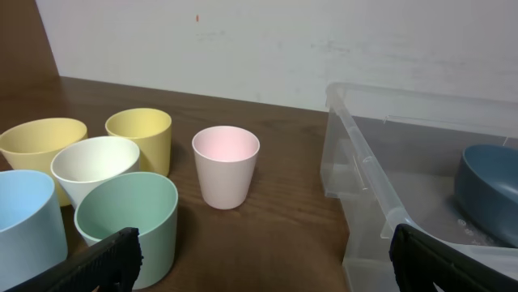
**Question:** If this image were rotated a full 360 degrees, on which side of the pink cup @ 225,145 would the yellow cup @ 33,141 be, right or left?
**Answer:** left

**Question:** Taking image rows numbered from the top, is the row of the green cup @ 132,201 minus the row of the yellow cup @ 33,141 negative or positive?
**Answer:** positive

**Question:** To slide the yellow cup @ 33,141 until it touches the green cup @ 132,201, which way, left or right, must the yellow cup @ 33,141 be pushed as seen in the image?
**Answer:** right

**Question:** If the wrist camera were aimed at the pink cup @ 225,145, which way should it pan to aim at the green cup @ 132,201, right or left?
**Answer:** left

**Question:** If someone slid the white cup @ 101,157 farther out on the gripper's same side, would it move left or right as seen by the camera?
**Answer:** left

